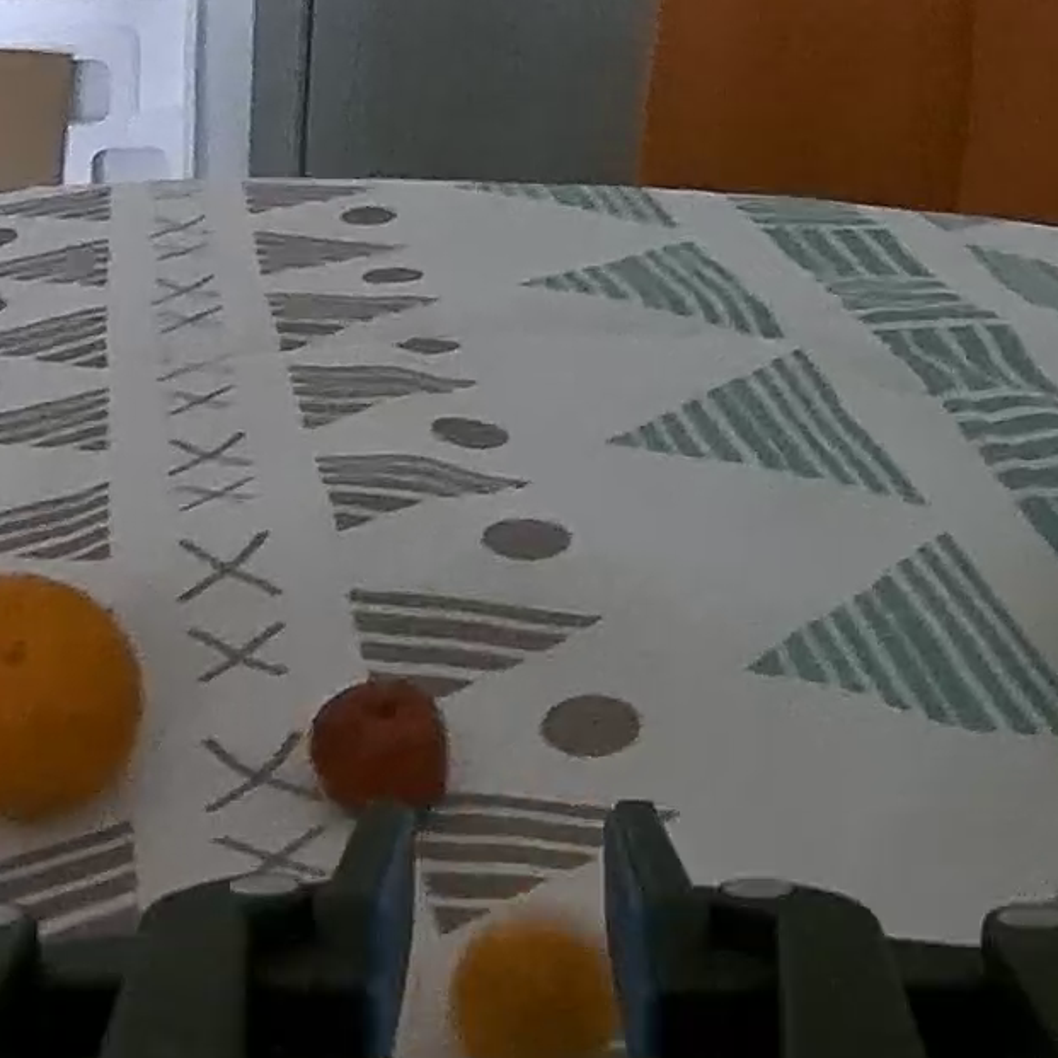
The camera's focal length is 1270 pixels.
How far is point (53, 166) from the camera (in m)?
1.486
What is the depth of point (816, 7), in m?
0.649
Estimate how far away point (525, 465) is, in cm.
29.8
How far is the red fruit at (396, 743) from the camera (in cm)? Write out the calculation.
Real span: about 2.4 cm
Edge pixels: (308, 750), (449, 739)
Span in pixels = sqrt((449 - 308)^2 + (750 - 739)^2) = 141 px
Distance from the camera = focal length * real span / span in pixels = 1270 * 2.4 / 141 = 21.6 cm
